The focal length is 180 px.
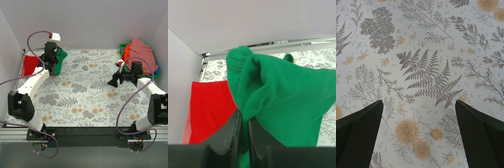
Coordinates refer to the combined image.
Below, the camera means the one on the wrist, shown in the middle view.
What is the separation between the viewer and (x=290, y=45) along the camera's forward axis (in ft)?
1.682

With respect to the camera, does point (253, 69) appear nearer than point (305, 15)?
Yes

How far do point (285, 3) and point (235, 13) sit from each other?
0.417ft

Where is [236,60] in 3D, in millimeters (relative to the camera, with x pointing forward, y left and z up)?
(133, 12, 18)

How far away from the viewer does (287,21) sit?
46.5 cm

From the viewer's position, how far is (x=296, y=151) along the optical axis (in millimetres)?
33

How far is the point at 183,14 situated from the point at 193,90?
0.204 m

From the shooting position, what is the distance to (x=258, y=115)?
136 millimetres

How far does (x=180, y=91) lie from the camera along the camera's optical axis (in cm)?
54.6

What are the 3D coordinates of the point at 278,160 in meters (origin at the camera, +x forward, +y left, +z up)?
(0.035, -0.005, -0.016)

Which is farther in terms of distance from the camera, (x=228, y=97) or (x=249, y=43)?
(x=249, y=43)

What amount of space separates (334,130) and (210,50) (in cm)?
45.6

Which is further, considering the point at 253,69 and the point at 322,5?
the point at 322,5

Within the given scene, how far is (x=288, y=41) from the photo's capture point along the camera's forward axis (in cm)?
52.8

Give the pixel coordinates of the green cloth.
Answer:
[294, 101]

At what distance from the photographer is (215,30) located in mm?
521

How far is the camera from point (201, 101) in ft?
1.479

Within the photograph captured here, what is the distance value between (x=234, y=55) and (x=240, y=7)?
348 millimetres
